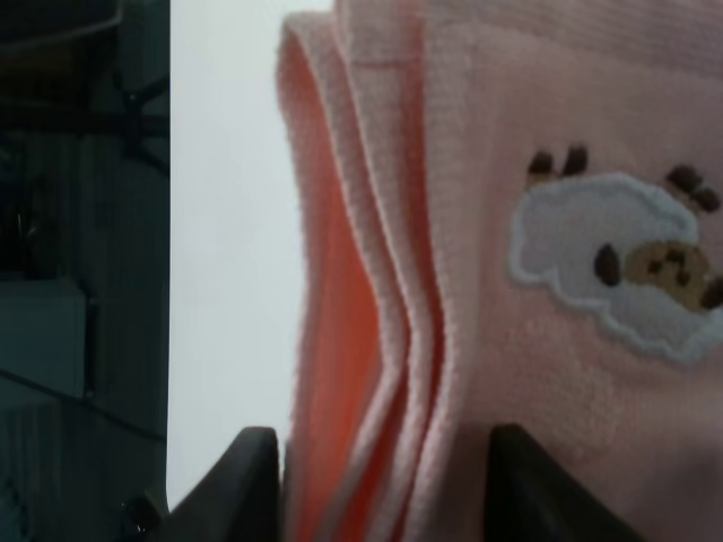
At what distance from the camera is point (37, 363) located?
84.08 inches

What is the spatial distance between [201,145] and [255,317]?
87mm

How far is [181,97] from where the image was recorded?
333 mm

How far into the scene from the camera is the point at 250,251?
11.62 inches

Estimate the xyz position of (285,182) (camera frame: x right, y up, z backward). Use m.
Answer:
(-0.030, 0.035, -0.265)

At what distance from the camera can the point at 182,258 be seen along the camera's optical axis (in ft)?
1.164

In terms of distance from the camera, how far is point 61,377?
85.56 inches

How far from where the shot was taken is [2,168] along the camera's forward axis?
2.527 m

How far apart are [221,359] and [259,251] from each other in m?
0.070

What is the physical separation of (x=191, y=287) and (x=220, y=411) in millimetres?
64

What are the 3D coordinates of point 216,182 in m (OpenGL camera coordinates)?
(-0.067, 0.041, -0.315)

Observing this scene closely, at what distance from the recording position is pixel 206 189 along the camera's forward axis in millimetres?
324

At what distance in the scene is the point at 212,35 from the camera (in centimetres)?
29.8

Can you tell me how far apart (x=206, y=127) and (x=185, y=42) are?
0.041m

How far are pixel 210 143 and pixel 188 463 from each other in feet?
0.590

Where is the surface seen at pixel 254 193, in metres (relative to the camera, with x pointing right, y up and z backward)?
(-0.046, 0.033, -0.287)

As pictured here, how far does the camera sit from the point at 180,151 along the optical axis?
34.2 centimetres
